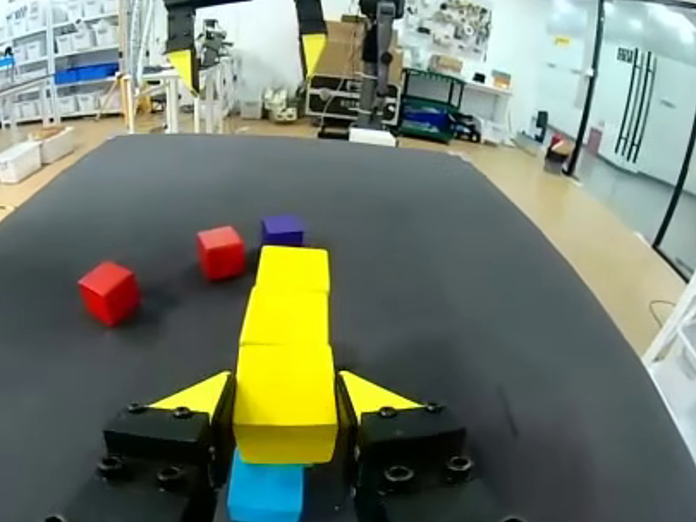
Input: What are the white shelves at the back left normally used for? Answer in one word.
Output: Storage
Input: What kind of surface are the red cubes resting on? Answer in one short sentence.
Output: They are resting on a dark grey tabletop.
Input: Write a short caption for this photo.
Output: Robot gripper handling colorful blocks
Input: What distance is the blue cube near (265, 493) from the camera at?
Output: 12 cm.
